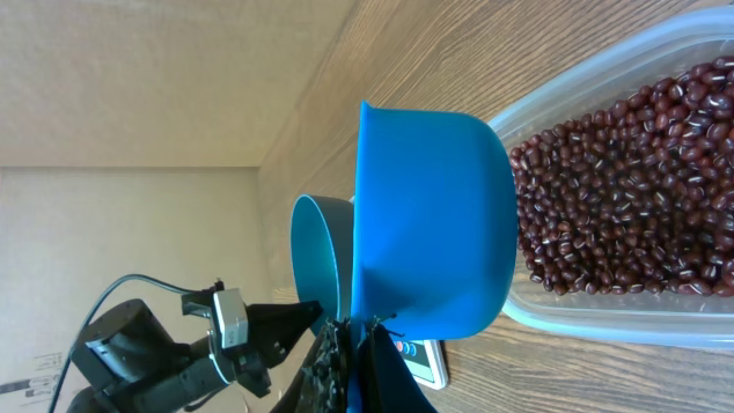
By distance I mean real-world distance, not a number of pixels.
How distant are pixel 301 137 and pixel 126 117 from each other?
324 millimetres

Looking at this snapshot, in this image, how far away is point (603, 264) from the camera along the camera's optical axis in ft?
0.63

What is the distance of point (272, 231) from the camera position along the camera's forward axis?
3.393 feet

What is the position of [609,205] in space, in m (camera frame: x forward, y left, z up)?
(0.189, -0.123, 0.001)

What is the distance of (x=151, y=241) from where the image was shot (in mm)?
998

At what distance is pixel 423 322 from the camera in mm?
98

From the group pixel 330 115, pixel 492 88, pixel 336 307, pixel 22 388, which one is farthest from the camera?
pixel 22 388

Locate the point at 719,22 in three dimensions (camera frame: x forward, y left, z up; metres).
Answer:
(0.122, -0.115, 0.060)

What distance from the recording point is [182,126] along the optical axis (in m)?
0.77

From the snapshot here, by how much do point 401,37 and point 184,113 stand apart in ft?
1.64

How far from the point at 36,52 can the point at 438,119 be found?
62.6 cm

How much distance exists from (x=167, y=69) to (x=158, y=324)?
399mm

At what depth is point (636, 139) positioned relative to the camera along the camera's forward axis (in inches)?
6.83

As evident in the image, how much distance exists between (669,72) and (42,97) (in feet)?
2.58

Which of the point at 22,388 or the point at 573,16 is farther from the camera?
the point at 22,388

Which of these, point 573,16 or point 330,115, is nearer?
point 573,16

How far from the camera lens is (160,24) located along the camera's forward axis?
480 millimetres

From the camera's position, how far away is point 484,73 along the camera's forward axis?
0.30 meters

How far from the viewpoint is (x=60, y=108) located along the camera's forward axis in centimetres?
62.2

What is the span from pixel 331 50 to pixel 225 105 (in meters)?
0.26

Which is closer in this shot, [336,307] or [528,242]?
[528,242]

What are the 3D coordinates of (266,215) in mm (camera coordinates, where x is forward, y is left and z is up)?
(1095, 292, -27)

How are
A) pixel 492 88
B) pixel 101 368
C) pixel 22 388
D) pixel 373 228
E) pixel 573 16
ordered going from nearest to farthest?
pixel 373 228
pixel 573 16
pixel 492 88
pixel 101 368
pixel 22 388
